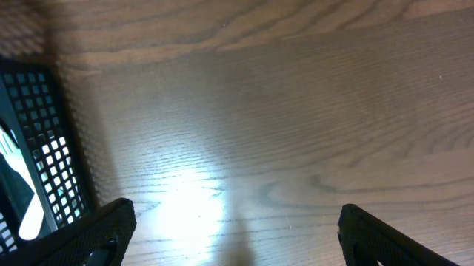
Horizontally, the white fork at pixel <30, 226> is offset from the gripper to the left.
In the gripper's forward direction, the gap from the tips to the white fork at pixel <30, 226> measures 15.7 centimeters.
